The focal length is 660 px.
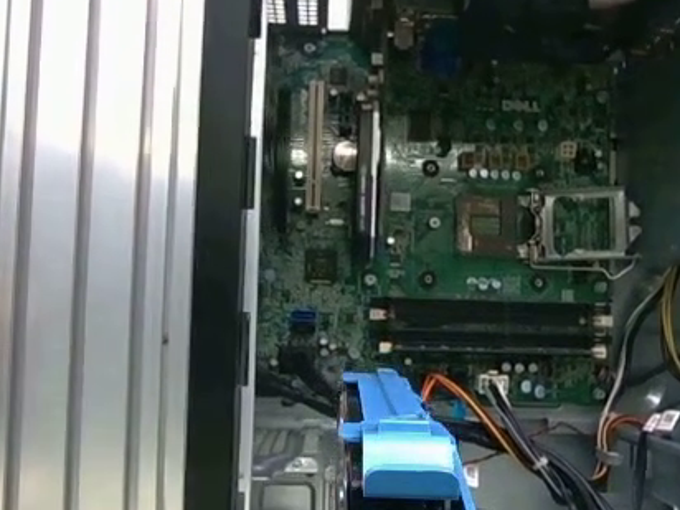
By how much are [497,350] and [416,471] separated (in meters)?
0.32

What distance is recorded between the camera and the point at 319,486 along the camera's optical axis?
435 mm

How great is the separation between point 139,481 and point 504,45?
36.0 cm

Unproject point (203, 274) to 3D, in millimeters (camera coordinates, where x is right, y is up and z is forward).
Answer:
(-57, -8, 276)

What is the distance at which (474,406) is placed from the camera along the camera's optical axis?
1.248 feet

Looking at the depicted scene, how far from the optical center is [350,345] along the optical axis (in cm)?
42.8

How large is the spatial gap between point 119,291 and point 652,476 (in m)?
0.35

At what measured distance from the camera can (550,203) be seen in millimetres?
435

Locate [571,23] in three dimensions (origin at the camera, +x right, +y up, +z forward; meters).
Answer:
(0.125, 0.125, 0.357)

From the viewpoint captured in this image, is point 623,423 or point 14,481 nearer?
point 623,423

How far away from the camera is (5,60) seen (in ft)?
1.52

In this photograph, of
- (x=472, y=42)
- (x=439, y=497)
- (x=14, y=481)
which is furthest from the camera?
(x=14, y=481)

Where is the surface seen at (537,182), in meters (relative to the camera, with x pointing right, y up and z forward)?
(0.133, 0.049, 0.444)

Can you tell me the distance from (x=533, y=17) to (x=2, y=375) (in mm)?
399

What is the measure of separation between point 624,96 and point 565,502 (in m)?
0.27

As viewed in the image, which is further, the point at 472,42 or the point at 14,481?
the point at 14,481

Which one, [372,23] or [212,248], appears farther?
[372,23]

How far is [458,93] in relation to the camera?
0.45m

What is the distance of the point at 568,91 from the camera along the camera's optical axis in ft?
1.49

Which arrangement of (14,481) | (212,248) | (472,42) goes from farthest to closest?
(14,481) > (472,42) > (212,248)

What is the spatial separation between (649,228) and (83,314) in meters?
0.37

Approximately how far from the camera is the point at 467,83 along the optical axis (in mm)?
453

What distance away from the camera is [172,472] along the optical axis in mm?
434
